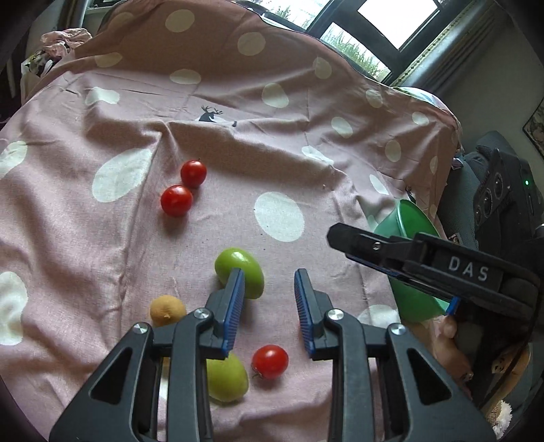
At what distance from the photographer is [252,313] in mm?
163

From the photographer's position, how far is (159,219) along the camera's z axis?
166 mm

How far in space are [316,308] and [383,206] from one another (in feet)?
1.237

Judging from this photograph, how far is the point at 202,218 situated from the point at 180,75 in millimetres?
332

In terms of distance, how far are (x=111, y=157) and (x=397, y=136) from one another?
683 millimetres

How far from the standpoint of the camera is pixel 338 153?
1.391 feet

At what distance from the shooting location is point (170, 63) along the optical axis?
30.2 cm

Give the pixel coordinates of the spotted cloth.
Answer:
[306, 153]

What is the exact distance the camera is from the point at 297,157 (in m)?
0.275

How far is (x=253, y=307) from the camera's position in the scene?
0.546ft

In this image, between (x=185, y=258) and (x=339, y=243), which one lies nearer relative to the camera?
(x=339, y=243)

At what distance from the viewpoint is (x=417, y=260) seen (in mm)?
70

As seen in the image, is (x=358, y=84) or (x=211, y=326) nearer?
(x=211, y=326)

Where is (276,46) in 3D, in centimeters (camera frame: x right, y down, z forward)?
(1.0, -42.2, 36.6)

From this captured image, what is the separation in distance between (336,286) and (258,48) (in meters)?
0.505

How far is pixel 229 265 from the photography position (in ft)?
0.448

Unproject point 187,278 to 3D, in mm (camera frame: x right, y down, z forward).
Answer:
(-69, 45, 154)
